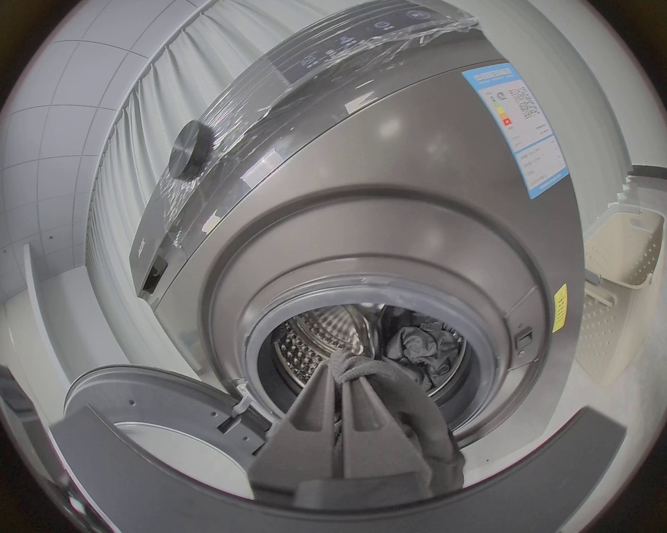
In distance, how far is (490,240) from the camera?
11.2 cm

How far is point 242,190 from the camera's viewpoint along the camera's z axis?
0.438 ft

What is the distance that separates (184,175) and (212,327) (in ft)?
0.619

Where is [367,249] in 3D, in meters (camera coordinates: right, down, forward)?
(0.026, -0.013, 0.140)

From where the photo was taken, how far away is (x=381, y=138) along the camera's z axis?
4.14 inches

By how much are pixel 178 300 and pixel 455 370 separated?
43.5cm

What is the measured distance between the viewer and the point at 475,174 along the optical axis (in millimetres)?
99

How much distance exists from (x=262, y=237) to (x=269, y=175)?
54 millimetres

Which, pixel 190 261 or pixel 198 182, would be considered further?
pixel 190 261

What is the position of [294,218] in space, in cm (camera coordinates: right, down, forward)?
(-3.2, -3.8, 14.0)

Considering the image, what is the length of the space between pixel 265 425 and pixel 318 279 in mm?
301

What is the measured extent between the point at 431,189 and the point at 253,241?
15.2 centimetres

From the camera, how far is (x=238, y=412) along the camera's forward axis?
0.706ft

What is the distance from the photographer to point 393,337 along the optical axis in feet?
1.528

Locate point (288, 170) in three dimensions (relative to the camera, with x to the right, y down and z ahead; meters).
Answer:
(-0.034, -0.072, 0.123)

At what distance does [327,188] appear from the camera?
12.4 cm

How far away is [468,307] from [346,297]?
0.349 ft

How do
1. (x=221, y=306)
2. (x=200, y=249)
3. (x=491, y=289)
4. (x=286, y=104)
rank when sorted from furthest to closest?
(x=221, y=306)
(x=200, y=249)
(x=491, y=289)
(x=286, y=104)

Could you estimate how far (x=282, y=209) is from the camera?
136 mm

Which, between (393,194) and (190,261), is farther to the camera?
(190,261)

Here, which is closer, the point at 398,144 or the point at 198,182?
the point at 398,144

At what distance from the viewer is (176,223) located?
0.502ft

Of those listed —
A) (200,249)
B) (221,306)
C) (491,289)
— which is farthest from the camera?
(221,306)
